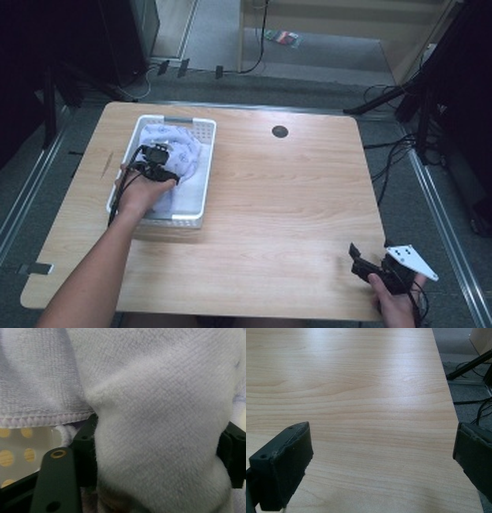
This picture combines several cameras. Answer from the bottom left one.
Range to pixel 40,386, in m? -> Pixel 40,386 sits about 0.096 m away.
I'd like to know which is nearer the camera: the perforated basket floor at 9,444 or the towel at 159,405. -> It's the towel.
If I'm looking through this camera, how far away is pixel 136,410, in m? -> That's 0.066 m.
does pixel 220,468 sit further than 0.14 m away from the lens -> No.
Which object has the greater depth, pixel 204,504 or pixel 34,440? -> The farther one is pixel 34,440.
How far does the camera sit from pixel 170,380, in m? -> I'd estimate 0.063 m.
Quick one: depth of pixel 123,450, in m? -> I'd say 0.069 m.
